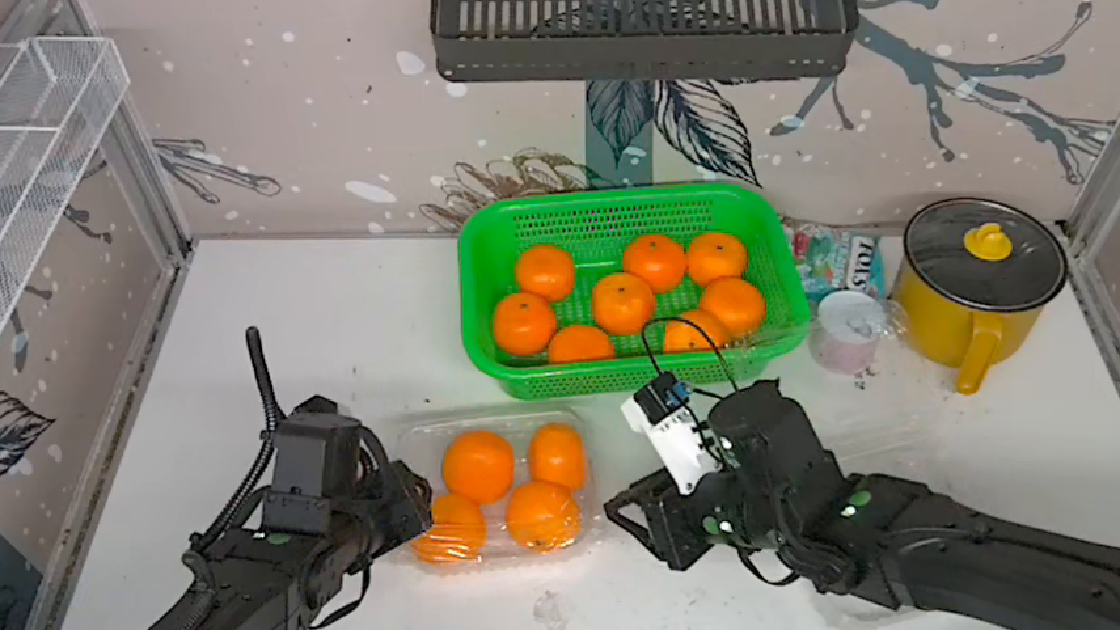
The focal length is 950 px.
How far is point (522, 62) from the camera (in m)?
0.93
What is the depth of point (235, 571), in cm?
61.4
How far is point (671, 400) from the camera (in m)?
0.76
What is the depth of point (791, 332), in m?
1.02
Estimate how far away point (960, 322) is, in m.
1.01
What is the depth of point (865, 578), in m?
0.63
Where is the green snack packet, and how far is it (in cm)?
(836, 257), 116.0 cm
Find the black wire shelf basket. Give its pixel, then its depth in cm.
(514, 9), 107.8 cm
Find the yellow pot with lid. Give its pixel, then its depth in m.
(976, 273), 1.026 m
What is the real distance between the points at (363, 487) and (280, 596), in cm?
21.4
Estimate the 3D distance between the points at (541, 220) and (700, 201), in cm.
19.5
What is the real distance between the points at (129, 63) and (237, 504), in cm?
63.2
